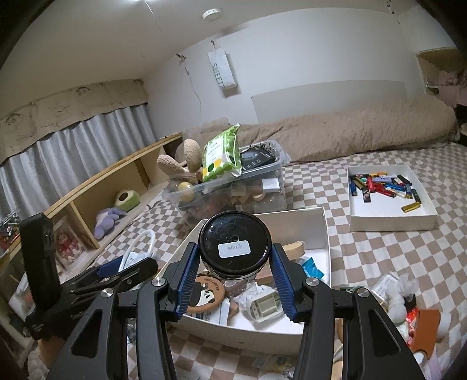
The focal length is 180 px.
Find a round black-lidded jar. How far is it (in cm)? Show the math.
Location: (234, 243)
Opposite edges: (198, 245), (271, 245)
Size in pixels = 271 − 198 = 73 px
Real size ≈ 4.5 cm
Depth = focal length × real size ÷ size in pixels = 180 × 4.5 ÷ 73 = 11.1 cm
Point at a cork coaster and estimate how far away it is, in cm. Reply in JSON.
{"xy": [208, 292], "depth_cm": 31.0}
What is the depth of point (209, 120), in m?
1.238
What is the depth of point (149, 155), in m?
1.120
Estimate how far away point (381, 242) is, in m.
0.317
